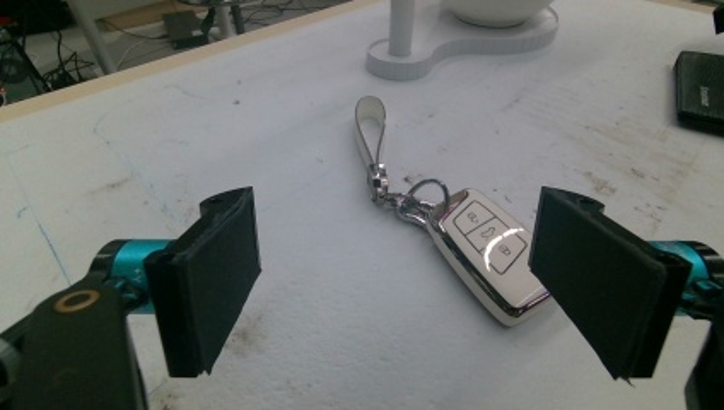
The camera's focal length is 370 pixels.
Could you estimate how far the key fob is from the camera? Give it in cm.
Maybe 16.8 cm.
Could you estimate how far the white stand at pixel 403,58 is from the camera? Give it in cm.
Maybe 31.5 cm.
Determine the distance from the key fob at pixel 480,238 to the white stand at pixel 403,58. Give it in cm.
20.3 cm or so.
How big is the key fob along its longest side? Give it in cm.
6.3 cm, roughly.
